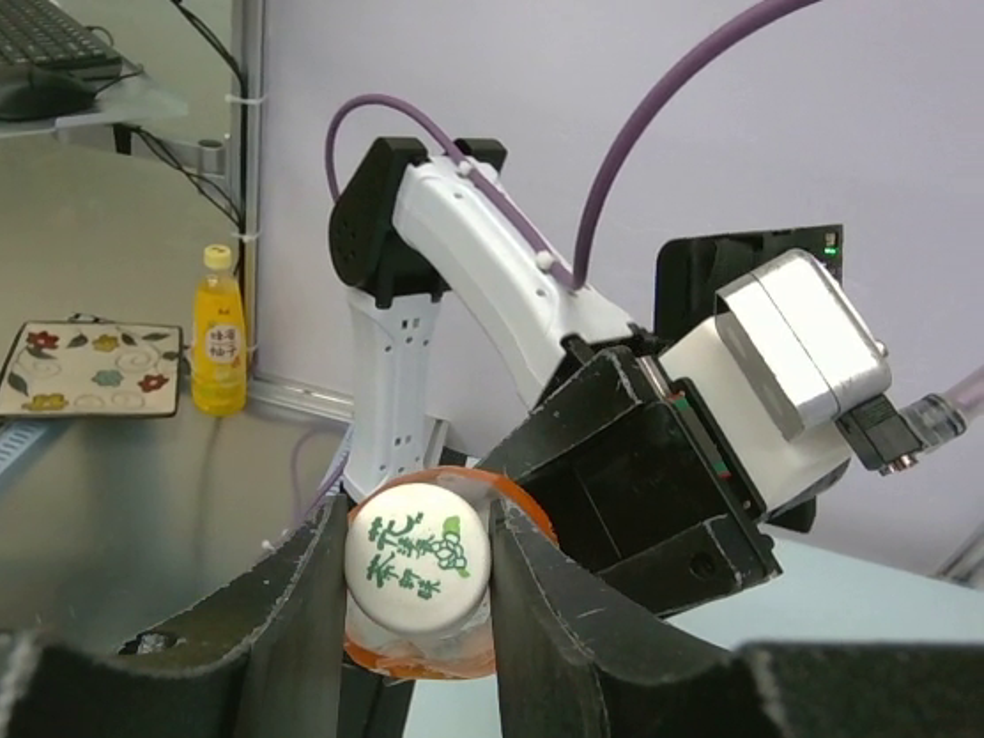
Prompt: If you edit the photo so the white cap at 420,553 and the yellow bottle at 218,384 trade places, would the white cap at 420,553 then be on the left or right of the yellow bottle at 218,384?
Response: Left.

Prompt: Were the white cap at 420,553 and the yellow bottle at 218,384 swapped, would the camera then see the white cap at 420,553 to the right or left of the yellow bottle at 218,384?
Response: Left.

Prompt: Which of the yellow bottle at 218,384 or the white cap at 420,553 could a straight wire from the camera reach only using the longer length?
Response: The yellow bottle.

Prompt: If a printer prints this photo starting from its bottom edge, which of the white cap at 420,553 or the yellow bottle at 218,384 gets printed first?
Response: The white cap.

